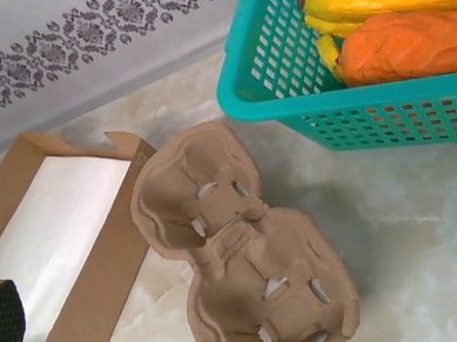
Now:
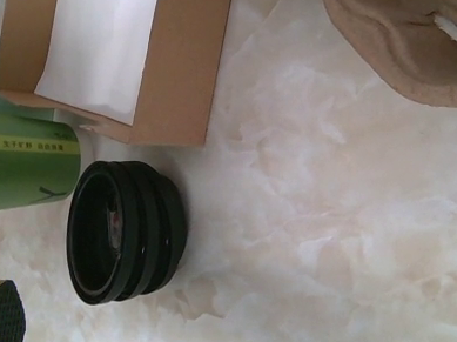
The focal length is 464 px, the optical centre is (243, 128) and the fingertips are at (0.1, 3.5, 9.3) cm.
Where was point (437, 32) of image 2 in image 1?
[257, 341]
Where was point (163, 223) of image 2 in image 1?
out of view
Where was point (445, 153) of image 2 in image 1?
out of view
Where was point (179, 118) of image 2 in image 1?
out of view
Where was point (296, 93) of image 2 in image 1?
out of view
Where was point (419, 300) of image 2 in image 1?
out of view
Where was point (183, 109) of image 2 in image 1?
out of view
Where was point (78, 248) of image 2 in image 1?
out of view
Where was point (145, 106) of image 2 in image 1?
out of view
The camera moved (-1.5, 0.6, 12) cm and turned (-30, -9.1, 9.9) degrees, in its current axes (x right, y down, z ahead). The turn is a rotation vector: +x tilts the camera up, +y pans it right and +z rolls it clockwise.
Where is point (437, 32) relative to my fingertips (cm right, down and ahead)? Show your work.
Match in image 1: (257, 341)
Lens distortion: small
With the camera's turn undone = (257, 341) rotated by (30, 9.1, -9.9) degrees = (342, 75)
Parallax in x = 342 - 437 = -95 px
Pixels from centre = 342 - 243 = 99 px
Depth = (focal length * move right - pixels from centre * move ahead) / parallax = (464 * (-1.5) - 99 * 12) / (-95) = (-696 - 1188) / (-95) = -1884 / (-95) = 19.8 cm
Right of the camera = (x - centre x) * depth / focal length = (437 - 243) * 19.8 / 464 = 8.3 cm
Down from the camera = (y - centre y) * depth / focal length = (32 - 128) * 19.8 / 464 = -4.1 cm
From the fingertips = (right, down, depth) - fingertips = (8.3, -4.1, 19.8) - (0.1, 3.5, 9.3) = (8.2, -7.6, 10.5) cm
Between the fingers? no
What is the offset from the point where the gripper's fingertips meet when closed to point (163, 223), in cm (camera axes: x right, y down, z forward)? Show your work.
Match in image 1: out of view, so can't triangulate
Estimated depth: about 28.6 cm
Right of the camera = (x - centre x) * depth / focal length = (163 - 243) * 28.6 / 464 = -4.9 cm
Down from the camera = (y - centre y) * depth / focal length = (223 - 128) * 28.6 / 464 = 5.9 cm
From the fingertips = (right, down, depth) - fingertips = (-4.9, 5.9, 28.6) - (0.1, 3.5, 9.3) = (-5.0, 2.4, 19.3) cm
Between the fingers? no
